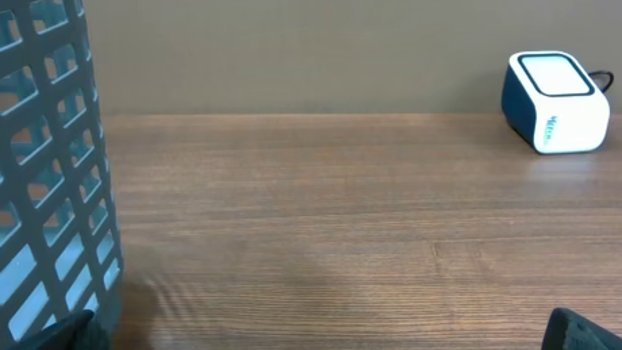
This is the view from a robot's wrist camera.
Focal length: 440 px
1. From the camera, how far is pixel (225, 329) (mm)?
~311 mm
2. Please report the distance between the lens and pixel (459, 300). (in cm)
~32.4 cm
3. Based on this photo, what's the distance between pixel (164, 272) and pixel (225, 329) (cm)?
~8.4 cm
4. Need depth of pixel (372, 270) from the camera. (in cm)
~35.4 cm
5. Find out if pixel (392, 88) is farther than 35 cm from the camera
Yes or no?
yes
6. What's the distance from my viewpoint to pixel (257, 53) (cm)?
~60.7 cm
